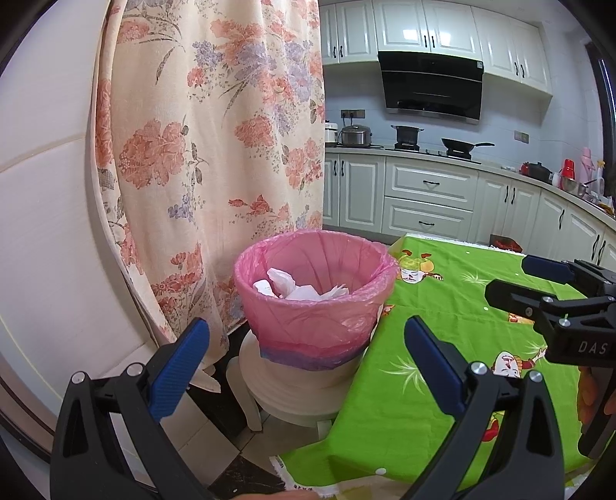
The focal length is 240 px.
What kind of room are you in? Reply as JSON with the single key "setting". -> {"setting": "kitchen"}
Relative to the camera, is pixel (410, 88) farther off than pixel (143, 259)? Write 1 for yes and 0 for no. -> 1
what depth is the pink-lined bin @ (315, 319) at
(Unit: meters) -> 0.269
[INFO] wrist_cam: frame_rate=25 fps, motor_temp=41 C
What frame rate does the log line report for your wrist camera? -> 25 fps
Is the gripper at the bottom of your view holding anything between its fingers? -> No, its fingers are open and not holding anything.
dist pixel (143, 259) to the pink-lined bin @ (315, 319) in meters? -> 0.249
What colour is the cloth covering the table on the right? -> The tablecloth is bright green.
